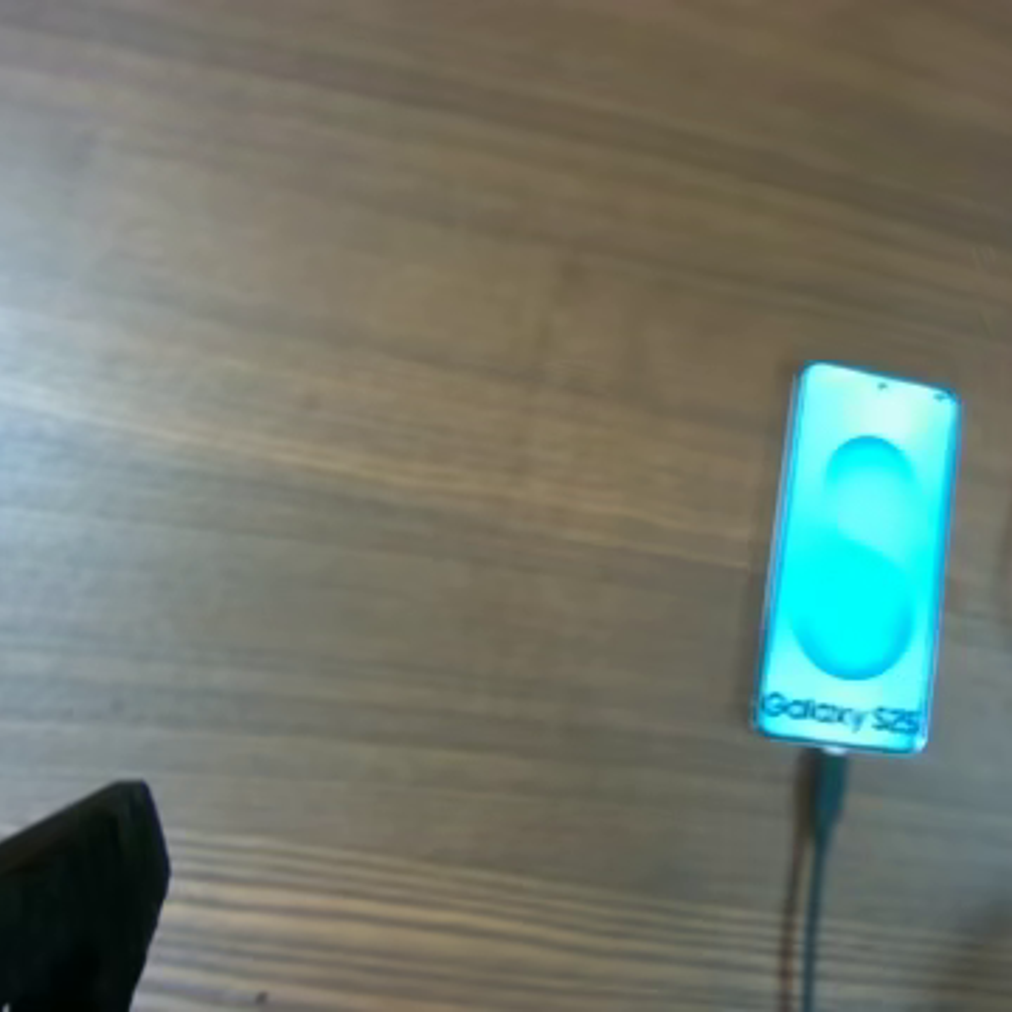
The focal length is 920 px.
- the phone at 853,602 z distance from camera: 35 centimetres
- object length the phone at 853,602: 15 centimetres
